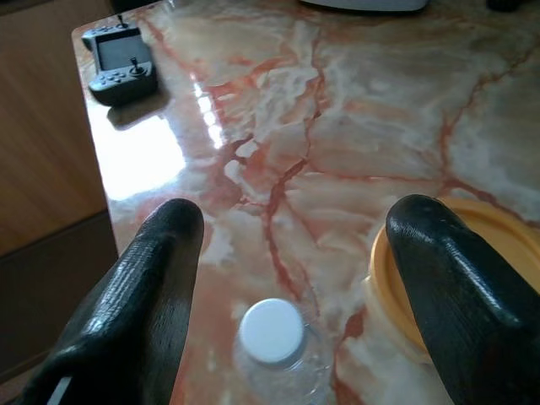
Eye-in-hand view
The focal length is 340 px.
i wonder if the white cap is wider than 0.07 m
no

Estimate depth: the white cap. Give it in meters. No need to be exact.
0.15 m

